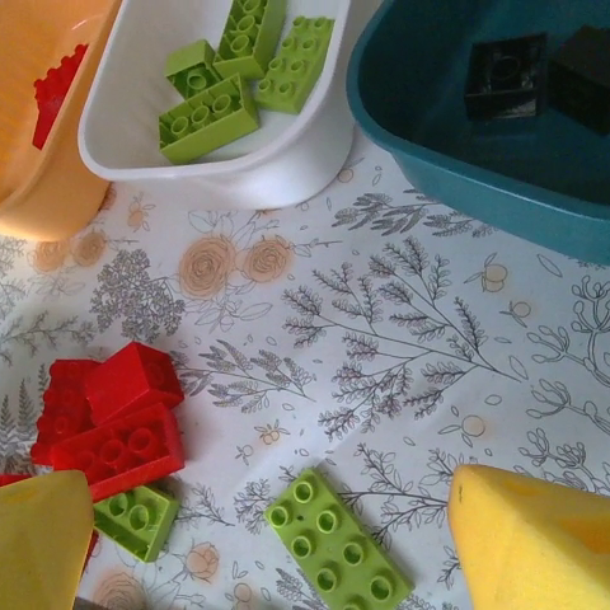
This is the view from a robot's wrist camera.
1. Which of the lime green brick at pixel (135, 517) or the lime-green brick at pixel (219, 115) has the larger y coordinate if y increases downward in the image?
the lime green brick
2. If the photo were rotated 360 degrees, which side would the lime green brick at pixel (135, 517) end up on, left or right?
left
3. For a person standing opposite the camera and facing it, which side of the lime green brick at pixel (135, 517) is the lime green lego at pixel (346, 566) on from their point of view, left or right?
left
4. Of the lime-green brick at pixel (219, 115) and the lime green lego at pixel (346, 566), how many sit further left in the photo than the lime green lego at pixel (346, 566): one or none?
one
